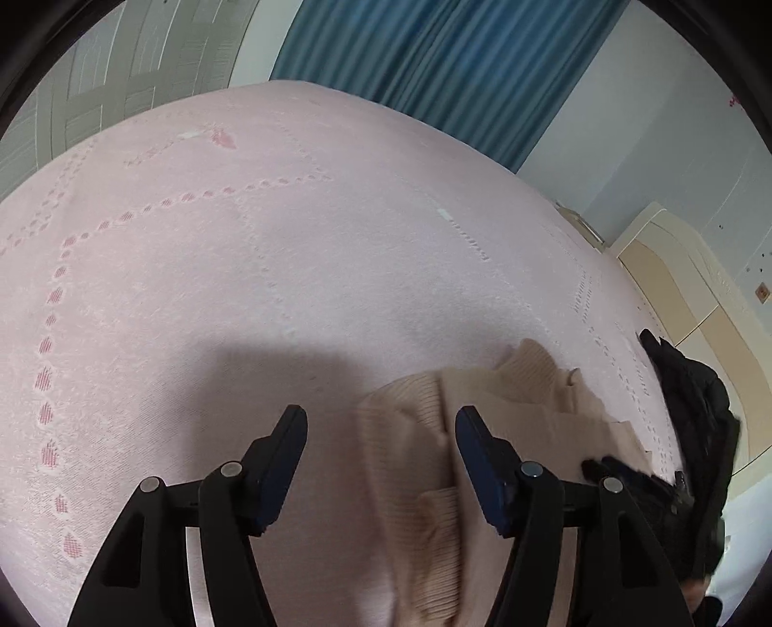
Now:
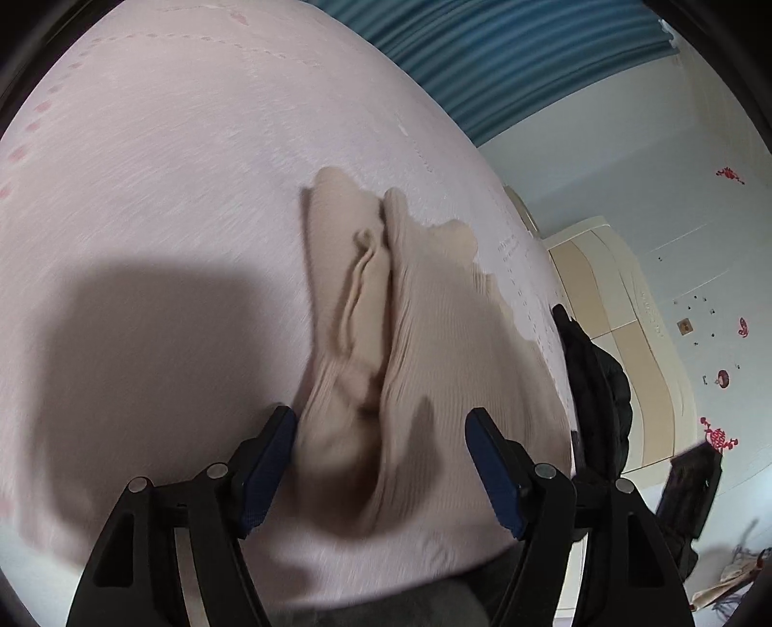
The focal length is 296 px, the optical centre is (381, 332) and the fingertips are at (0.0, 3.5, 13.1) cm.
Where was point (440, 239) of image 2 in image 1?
[512, 379]
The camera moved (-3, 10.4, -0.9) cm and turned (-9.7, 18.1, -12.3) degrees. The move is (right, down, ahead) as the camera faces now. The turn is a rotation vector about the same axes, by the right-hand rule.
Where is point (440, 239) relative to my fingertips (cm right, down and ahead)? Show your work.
Same point in image 1: (512, 379)
Lens distortion: too large to triangulate
Estimated depth ≈ 27.4 cm
Right of the camera ≈ 5.8 cm
Down from the camera ≈ -9.1 cm
From the fingertips = (right, down, depth) - fingertips = (5.8, -9.1, 27.4) - (0.0, 3.5, 13.1) = (5.8, -12.6, 14.3) cm
Would the fingertips close on that exact spot? no
